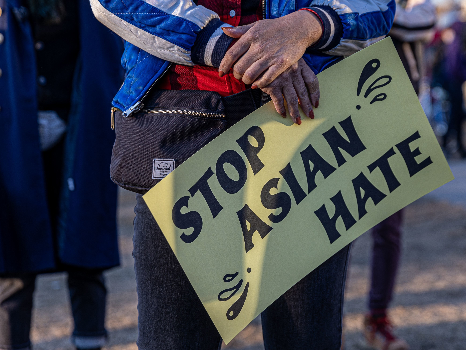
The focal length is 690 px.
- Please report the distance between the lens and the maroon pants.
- Roughly 1987 mm.
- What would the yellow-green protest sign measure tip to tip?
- Looks like 453 mm.
